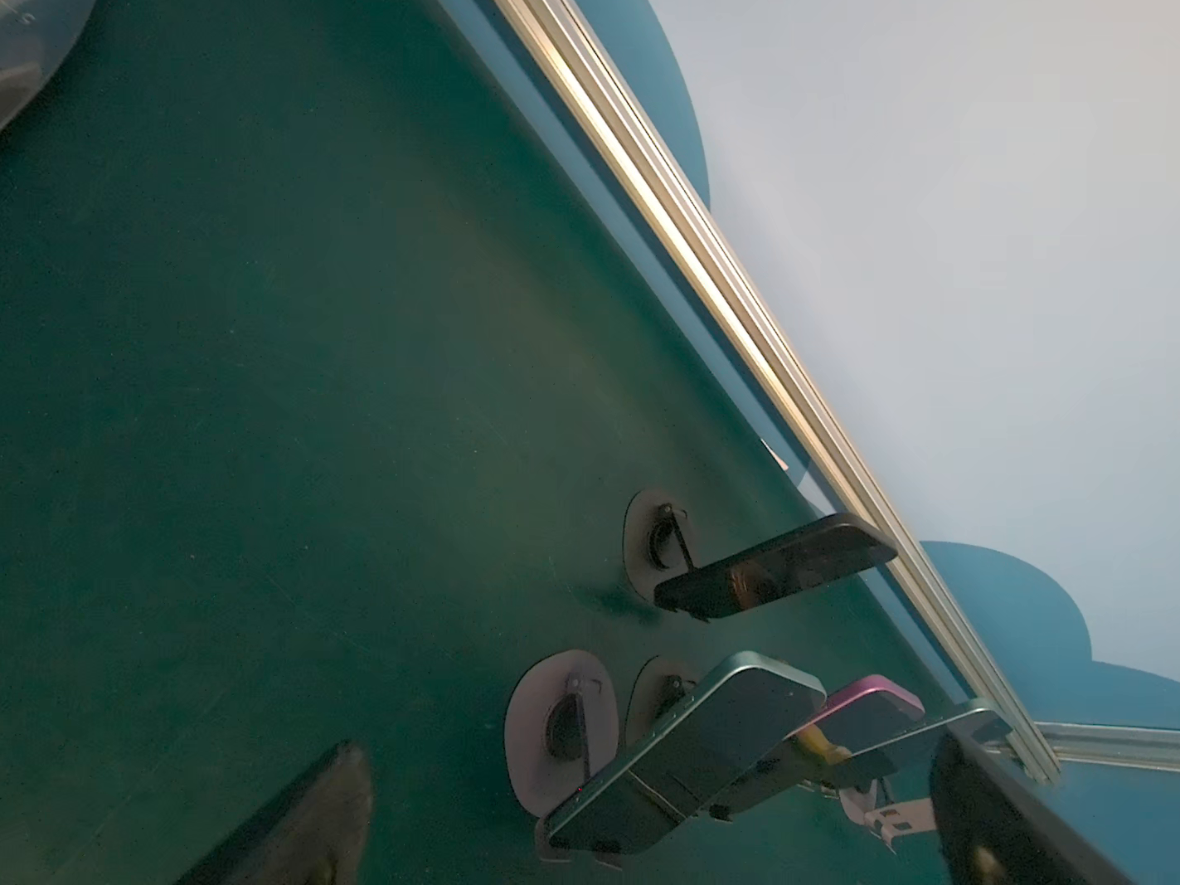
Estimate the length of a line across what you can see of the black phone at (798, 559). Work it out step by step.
Actual span ≈ 14.9 cm
Endpoints: (662, 608), (877, 532)
Span in pixels = √((877 − 662)² + (608 − 532)²) = 228 px
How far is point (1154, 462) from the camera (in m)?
0.448
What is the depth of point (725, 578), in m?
0.347
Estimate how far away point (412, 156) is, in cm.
34.1
